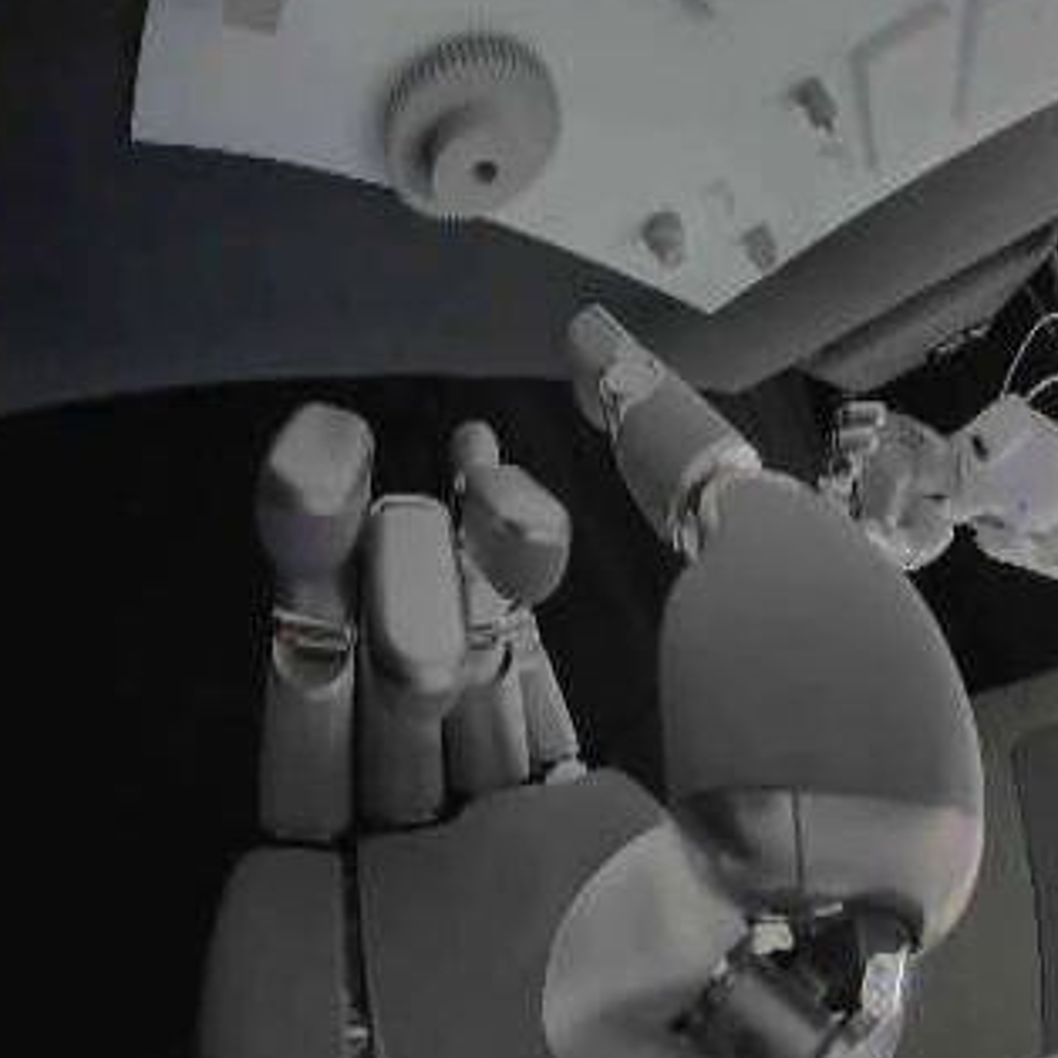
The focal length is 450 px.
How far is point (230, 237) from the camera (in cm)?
12.5
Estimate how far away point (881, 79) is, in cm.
14.9
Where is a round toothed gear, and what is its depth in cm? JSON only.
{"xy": [473, 119], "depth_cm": 11.3}
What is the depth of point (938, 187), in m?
0.286
